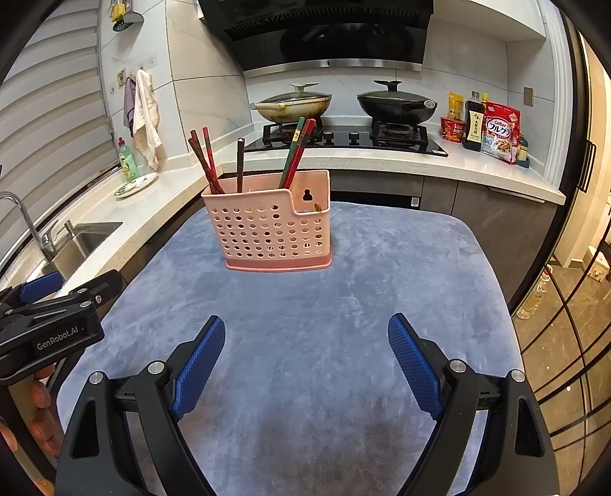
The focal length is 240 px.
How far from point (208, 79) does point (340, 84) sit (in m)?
0.628

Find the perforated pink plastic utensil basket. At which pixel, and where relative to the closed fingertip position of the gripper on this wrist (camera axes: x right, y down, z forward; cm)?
[269,229], offset (-5.5, -7.5, 20.8)

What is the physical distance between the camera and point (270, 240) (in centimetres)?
35.1

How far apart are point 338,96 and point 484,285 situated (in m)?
1.098

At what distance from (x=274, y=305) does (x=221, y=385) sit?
13.8 centimetres

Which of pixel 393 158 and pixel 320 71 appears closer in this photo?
pixel 393 158

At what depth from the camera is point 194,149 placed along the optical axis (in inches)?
11.91

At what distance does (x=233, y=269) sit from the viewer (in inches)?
15.73

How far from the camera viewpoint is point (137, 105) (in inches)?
22.72

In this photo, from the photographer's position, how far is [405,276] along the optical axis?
355mm

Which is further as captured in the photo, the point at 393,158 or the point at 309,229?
the point at 393,158

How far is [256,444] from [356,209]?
48.4 cm

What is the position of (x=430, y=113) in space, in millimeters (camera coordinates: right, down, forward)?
(454, -528, 669)

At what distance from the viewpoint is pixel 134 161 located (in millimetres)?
795

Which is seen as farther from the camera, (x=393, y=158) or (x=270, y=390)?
(x=393, y=158)

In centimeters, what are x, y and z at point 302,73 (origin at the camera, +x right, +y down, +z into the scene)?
(-2.4, -92.6, 93.7)

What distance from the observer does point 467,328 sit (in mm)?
267

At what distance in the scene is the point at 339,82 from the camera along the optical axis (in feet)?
3.078
